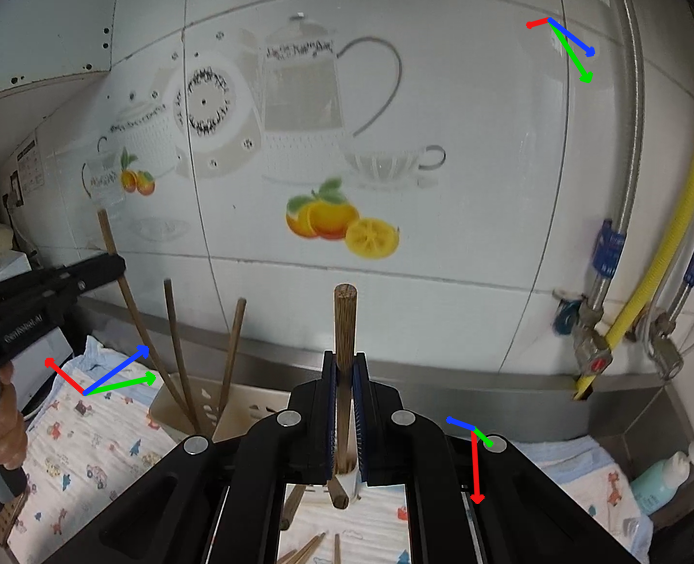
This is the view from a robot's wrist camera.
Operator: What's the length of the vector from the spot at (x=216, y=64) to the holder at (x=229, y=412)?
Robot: 32.7 centimetres.
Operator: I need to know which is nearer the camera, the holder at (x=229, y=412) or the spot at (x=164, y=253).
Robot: The holder at (x=229, y=412).
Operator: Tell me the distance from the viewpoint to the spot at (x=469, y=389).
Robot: 28.8 centimetres.
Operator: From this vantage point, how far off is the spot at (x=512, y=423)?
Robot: 30.4 centimetres.
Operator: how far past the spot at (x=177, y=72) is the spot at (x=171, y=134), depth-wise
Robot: 3.5 centimetres.
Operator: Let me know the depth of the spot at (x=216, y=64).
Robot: 19.3 centimetres.
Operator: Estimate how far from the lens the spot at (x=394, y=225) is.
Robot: 24.4 centimetres.
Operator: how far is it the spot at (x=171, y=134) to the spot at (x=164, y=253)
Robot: 14.9 centimetres.
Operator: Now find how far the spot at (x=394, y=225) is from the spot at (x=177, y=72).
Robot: 25.7 centimetres.
